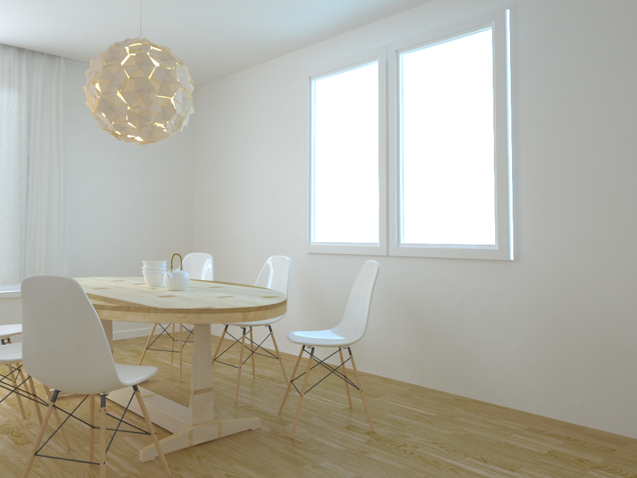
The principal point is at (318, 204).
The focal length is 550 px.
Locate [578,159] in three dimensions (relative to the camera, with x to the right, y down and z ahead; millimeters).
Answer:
(1474, -252, 3117)

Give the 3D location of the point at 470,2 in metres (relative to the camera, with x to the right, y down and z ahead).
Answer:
(1.01, -1.35, 3.67)

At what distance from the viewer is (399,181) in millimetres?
4013

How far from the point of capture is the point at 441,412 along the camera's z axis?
3.27 m

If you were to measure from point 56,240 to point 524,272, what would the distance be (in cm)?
405

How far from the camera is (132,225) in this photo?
18.5 ft

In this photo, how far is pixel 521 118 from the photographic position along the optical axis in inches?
133

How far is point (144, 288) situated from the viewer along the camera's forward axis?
3286mm

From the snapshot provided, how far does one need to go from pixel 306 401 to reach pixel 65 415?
1.42 meters

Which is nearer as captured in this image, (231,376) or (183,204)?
(231,376)

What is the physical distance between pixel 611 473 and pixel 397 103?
262 cm

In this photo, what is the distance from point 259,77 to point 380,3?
1.75 metres

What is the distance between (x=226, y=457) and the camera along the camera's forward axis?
2593 mm

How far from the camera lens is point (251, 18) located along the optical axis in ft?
13.8

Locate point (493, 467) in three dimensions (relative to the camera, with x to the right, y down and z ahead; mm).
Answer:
(792, 1192, 2491)

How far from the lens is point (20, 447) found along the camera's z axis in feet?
8.91

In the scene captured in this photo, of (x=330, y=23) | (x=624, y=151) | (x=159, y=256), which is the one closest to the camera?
(x=624, y=151)

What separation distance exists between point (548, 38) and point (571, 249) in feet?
4.12

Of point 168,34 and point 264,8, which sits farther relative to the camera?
point 168,34

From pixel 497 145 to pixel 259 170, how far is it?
2506 millimetres

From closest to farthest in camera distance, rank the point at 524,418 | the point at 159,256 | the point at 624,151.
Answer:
the point at 624,151
the point at 524,418
the point at 159,256

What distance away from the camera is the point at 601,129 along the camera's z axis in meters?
3.03

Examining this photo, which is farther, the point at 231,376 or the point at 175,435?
the point at 231,376
